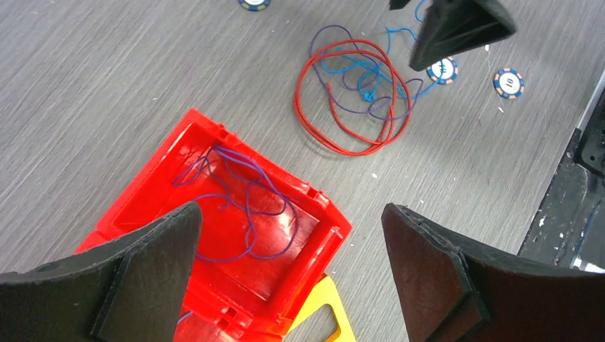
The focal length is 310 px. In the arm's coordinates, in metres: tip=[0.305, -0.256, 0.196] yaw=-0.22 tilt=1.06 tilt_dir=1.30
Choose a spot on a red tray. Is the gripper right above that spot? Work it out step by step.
Red tray: at (335, 228)
Spot straight below the gripper: (282, 221)
Offset right in the image ≈ 0.048 m
Offset up in the image ≈ -0.008 m
Image right, in the arm's axes = (cos(yaw), sin(yaw)) = (cos(-0.22), sin(-0.22)) = (0.976, -0.218)
Image up, in the arm's axes = (-sin(yaw), cos(yaw)) = (0.218, 0.976)
Move = offset right × image right + offset up × image up = 0.048 × (0.976, -0.218) + (-0.008) × (0.218, 0.976) = (0.045, -0.018) m
Goal = tip + move = (0.305, -0.256) + (0.045, -0.018) = (0.350, -0.274) m
Length of the move = √(0.045² + (-0.018)²) = 0.048 m
Lined up (within 0.02 m)? 0.048 ≥ 0.02, so no
